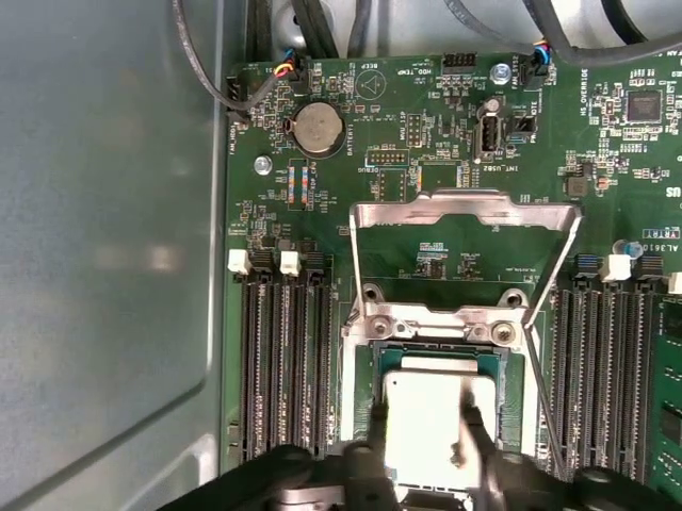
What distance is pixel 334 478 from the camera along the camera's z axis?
106mm

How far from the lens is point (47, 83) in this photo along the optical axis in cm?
9.1

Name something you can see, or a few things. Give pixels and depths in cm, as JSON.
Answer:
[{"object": "motherboard", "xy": [426, 106], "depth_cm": 16.5}, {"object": "raised cpu cover", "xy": [466, 208], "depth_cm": 11.0}]

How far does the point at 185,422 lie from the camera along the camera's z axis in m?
0.155

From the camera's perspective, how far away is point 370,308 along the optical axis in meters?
0.165

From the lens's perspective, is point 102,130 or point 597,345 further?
point 597,345

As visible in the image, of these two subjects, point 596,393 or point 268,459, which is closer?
point 268,459

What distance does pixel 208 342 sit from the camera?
17.2 cm

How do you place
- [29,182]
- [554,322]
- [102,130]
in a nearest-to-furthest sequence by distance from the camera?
[29,182] < [102,130] < [554,322]

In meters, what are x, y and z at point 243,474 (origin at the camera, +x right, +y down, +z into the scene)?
(-0.023, 0.051, 0.100)

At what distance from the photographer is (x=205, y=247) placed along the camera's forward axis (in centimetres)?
16.7

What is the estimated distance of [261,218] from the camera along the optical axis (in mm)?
176

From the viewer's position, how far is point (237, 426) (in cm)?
17.8

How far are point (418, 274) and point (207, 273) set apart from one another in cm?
8.4

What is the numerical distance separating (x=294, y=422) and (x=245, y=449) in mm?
25

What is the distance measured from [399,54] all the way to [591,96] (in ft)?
0.258

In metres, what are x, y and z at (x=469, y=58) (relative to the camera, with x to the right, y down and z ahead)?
(0.049, -0.077, 0.157)

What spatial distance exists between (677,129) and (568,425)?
11.6 centimetres
